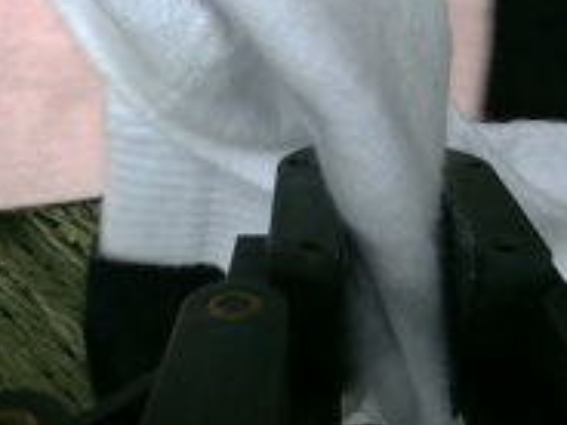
**What's the depth to the surface at (x=562, y=149)?
(A) 22 centimetres
(B) 6 centimetres
(C) 12 centimetres**
(C)

**How far is the surface at (x=164, y=383) to the surface at (x=562, y=149)?
(A) 5 centimetres
(B) 16 centimetres
(C) 8 centimetres**
(C)

**Tell me the distance from the camera to the surface at (x=546, y=1).
(A) 12 centimetres
(B) 4 centimetres
(C) 22 centimetres
(D) 7 centimetres**
(A)

**I want to know how far the surface at (x=355, y=192) is from the camera.
(A) 8 centimetres
(B) 86 centimetres
(C) 18 centimetres
(D) 40 centimetres**
(A)

**From where this photo was taken, how far away is the surface at (x=164, y=383)?
(A) 6 centimetres
(B) 4 centimetres**
(A)

**31 centimetres — is the surface at (x=525, y=10) closer than that to the camera?
(A) Yes
(B) No**
(A)

**Estimate the camera's range to the surface at (x=343, y=174).
(A) 5 centimetres
(B) 8 centimetres**
(B)

